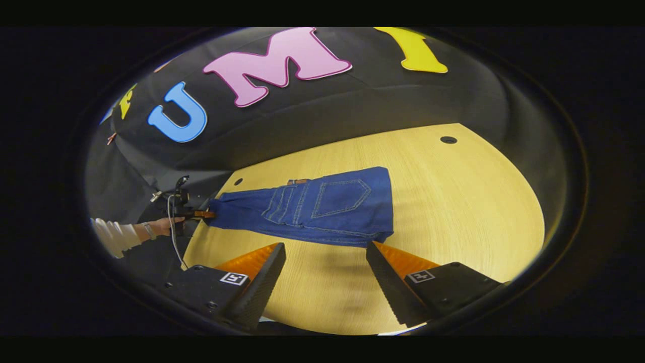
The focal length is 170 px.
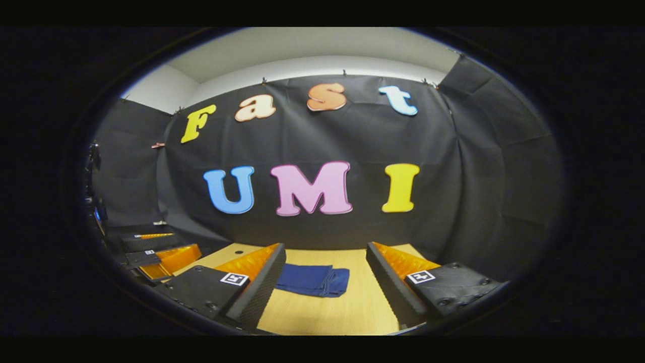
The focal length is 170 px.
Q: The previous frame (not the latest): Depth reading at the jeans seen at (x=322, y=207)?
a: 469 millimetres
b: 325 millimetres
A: b
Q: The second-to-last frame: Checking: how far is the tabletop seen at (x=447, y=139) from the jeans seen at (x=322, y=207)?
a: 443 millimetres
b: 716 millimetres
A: a
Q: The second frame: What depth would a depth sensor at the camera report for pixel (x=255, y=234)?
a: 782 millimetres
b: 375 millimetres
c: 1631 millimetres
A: a
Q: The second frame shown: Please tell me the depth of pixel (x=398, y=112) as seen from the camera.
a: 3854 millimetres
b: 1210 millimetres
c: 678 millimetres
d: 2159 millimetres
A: c
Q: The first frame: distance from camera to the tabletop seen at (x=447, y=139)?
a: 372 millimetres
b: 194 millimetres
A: a
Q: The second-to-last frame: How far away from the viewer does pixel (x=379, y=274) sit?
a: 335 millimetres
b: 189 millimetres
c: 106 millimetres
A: c
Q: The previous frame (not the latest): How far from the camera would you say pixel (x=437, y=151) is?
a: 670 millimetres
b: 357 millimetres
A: b
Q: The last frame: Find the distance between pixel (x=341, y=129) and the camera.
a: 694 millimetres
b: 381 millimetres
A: a
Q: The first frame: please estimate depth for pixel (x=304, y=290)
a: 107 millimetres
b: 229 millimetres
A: b
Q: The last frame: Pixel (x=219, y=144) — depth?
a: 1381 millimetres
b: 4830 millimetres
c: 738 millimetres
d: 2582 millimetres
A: c
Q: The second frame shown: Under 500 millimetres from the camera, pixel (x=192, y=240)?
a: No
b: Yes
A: a
